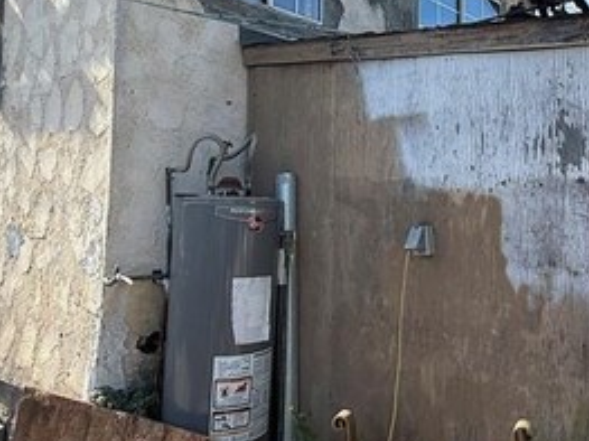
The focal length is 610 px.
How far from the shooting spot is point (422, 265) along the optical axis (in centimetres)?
354

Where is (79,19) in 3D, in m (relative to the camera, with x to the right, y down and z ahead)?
(-1.52, -1.46, 4.36)

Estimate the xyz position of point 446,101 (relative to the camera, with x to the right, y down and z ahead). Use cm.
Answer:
(91, -71, 345)

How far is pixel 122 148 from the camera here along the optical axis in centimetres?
403

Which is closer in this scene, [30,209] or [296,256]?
[296,256]

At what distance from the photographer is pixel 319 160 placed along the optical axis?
4.04 metres

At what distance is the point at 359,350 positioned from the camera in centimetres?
381

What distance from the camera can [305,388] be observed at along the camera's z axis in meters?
4.06

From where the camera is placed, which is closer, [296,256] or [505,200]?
[505,200]

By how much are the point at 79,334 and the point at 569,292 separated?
308cm

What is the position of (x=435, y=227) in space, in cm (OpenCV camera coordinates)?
(83, 2, 349)

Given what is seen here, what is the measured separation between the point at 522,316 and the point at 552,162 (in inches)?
32.7

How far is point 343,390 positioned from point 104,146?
85.9 inches

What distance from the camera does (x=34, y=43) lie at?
4.93 meters

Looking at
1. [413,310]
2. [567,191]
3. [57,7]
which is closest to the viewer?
[567,191]

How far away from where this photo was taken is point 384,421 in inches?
147

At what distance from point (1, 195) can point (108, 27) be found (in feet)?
6.71

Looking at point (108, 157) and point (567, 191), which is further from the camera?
point (108, 157)

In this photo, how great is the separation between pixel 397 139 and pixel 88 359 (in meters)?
2.42

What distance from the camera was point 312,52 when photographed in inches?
160

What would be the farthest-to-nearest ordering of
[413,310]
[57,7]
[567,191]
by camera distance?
[57,7] > [413,310] > [567,191]

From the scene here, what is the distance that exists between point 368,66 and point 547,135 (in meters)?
1.23

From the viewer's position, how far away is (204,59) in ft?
14.3
